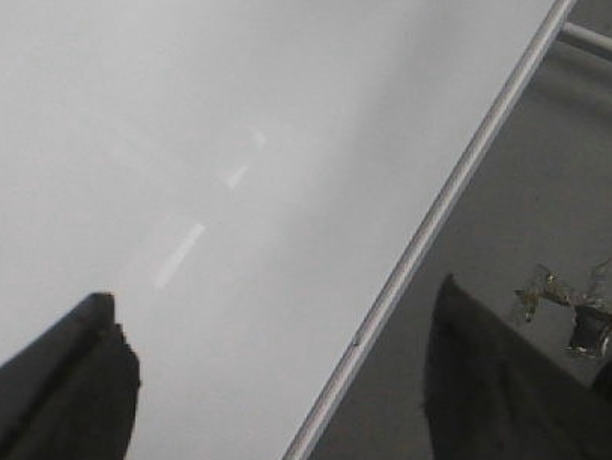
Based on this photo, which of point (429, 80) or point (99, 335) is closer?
point (99, 335)

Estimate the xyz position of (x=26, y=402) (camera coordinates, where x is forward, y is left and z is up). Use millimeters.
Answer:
(84, 32, -19)

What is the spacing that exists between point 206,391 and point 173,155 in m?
0.123

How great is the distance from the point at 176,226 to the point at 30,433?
26.1cm

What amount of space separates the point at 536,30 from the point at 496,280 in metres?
0.630

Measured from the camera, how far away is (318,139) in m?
0.387

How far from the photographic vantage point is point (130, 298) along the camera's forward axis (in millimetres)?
332

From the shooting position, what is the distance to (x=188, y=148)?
0.335m

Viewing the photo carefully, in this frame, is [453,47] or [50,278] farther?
[453,47]

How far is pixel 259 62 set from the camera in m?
0.351

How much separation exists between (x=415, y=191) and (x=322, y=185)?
7.7cm

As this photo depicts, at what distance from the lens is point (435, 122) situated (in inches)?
17.54

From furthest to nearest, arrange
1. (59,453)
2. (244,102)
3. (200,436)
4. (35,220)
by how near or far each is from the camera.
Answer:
(200,436), (244,102), (35,220), (59,453)

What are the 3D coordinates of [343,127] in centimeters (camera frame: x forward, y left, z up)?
(39.7, -2.0, 5.6)

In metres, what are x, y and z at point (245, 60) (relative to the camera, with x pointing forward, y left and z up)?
(0.345, 0.029, 0.080)

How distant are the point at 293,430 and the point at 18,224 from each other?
0.208 m

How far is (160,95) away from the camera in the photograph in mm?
319

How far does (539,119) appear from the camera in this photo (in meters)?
1.126

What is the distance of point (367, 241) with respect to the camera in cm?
43.2

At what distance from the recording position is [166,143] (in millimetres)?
327

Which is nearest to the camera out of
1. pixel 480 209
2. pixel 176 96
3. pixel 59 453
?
pixel 59 453

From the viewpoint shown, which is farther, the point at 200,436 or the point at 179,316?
the point at 200,436

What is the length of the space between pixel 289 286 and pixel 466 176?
0.474 ft
